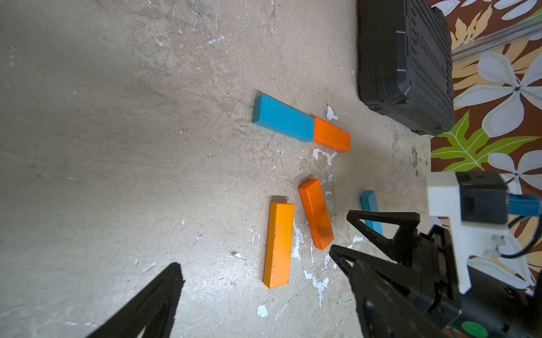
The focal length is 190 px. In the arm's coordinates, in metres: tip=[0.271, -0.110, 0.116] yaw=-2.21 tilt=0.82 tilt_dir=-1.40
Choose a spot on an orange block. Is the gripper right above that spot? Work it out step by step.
Orange block: pixel (311, 191)
Spot straight below the gripper: (201, 231)
Gap right in the image ≈ 0.138 m
Gap up in the image ≈ 0.031 m
Image right, in the arm's axes = (cos(yaw), sin(yaw)) = (cos(-2.21), sin(-2.21)) = (-0.597, -0.803)
Image up, in the arm's axes = (-sin(yaw), cos(yaw)) = (0.803, -0.597)
Move = gap right × image right + gap up × image up = 0.138 × (-0.597, -0.803) + 0.031 × (0.803, -0.597) = (-0.057, -0.129) m
New position = tip + move = (0.271, -0.110) + (-0.057, -0.129) = (0.214, -0.239) m
Length of the move = √((-0.057)² + (-0.129)²) = 0.141 m
Lined up (within 0.02 m)? 0.141 ≥ 0.02, so no
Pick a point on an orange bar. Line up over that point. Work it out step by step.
Orange bar: pixel (330, 136)
Spot straight below the gripper: (201, 231)
Gap right in the image ≈ 0.178 m
Gap up in the image ≈ 0.107 m
Image right, in the arm's axes = (cos(yaw), sin(yaw)) = (cos(-2.21), sin(-2.21)) = (-0.597, -0.803)
Image up, in the arm's axes = (-sin(yaw), cos(yaw)) = (0.803, -0.597)
Move = gap right × image right + gap up × image up = 0.178 × (-0.597, -0.803) + 0.107 × (0.803, -0.597) = (-0.020, -0.207) m
New position = tip + move = (0.271, -0.110) + (-0.020, -0.207) = (0.251, -0.317) m
Length of the move = √((-0.020)² + (-0.207)²) = 0.208 m
Already lined up (within 0.02 m)? 0.208 ≥ 0.02, so no
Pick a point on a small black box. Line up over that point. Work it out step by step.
Small black box: pixel (405, 86)
Spot straight below the gripper: (201, 231)
Gap right in the image ≈ 0.295 m
Gap up in the image ≈ 0.190 m
Image right, in the arm's axes = (cos(yaw), sin(yaw)) = (cos(-2.21), sin(-2.21)) = (-0.597, -0.803)
Image up, in the arm's axes = (-sin(yaw), cos(yaw)) = (0.803, -0.597)
Move = gap right × image right + gap up × image up = 0.295 × (-0.597, -0.803) + 0.190 × (0.803, -0.597) = (-0.024, -0.350) m
New position = tip + move = (0.271, -0.110) + (-0.024, -0.350) = (0.247, -0.460) m
Length of the move = √((-0.024)² + (-0.350)²) = 0.351 m
Already lined up (within 0.02 m)? 0.351 ≥ 0.02, so no
